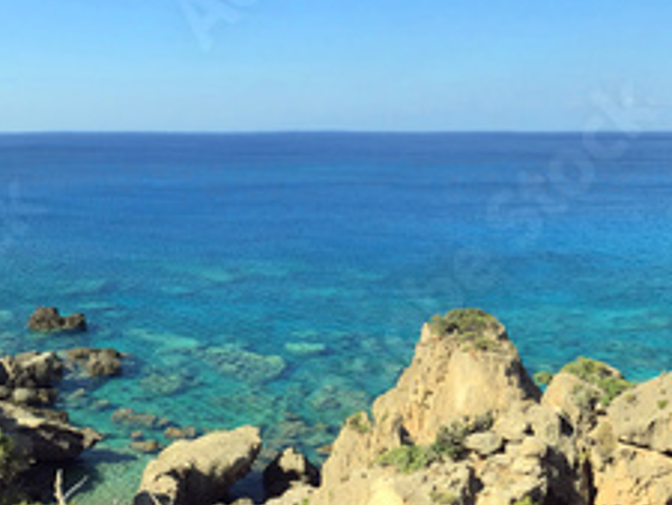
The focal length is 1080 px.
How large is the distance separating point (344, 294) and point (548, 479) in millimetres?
45217

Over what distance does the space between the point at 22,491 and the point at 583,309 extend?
31611 mm

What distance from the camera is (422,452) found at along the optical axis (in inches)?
820

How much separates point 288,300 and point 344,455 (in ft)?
112

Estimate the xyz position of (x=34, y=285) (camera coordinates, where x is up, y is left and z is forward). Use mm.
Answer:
(-1977, 16270, 71947)

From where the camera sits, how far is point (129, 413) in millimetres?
43569

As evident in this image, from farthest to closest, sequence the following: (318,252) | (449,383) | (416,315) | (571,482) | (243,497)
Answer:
(318,252), (416,315), (243,497), (449,383), (571,482)

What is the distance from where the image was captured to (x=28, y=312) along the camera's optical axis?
63531 millimetres

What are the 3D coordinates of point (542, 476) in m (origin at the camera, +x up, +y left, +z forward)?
(-3.95, -3.72, 18.77)

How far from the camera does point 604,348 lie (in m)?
47.4

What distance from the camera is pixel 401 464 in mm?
20517

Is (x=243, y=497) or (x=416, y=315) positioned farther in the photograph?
(x=416, y=315)

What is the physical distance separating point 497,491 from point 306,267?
188ft

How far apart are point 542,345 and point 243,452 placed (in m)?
19.4

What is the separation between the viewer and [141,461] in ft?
127

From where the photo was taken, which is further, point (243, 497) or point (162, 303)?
point (162, 303)

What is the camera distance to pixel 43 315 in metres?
59.0

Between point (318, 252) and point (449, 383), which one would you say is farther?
point (318, 252)

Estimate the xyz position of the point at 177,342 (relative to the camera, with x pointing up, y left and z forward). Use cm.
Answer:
(-421, 646, 5487)

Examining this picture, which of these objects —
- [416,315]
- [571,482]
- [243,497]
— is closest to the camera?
[571,482]

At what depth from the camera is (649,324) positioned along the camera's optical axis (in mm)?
51522

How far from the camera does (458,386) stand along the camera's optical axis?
27580 millimetres

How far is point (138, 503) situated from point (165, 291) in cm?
3642
